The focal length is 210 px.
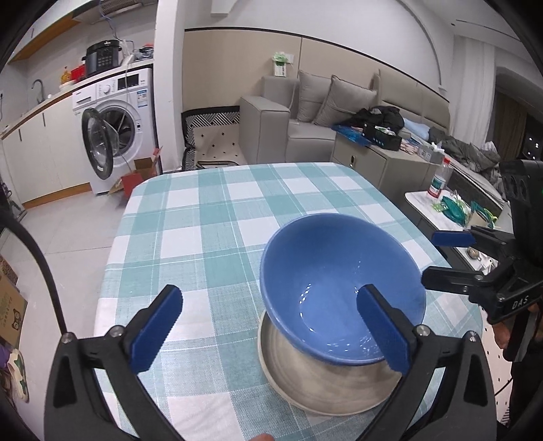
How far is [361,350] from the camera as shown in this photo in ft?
0.537

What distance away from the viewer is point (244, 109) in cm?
144.8

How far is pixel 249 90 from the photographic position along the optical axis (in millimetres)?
1561

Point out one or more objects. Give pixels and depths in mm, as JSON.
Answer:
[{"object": "desk", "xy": [210, 217], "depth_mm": 408}, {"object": "plate", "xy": [305, 383], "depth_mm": 176}]

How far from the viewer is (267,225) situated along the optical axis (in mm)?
404

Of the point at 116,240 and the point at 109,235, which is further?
the point at 109,235

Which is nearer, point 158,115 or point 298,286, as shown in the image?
point 298,286

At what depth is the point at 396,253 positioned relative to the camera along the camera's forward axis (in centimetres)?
20.5

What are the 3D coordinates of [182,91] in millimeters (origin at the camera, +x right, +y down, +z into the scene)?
(-754, -1152, 1407)

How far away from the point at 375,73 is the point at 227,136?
178.1 centimetres

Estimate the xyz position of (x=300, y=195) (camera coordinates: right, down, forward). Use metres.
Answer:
(0.073, -0.071, 0.495)

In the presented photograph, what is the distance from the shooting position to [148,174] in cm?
110.5

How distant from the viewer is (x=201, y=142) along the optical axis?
1754 mm

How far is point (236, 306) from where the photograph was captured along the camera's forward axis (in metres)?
0.267

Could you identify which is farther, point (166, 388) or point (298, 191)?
point (298, 191)

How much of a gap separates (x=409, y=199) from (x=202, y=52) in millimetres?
1832

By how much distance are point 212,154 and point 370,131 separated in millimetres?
1387

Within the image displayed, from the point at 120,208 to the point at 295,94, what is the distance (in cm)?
162.3
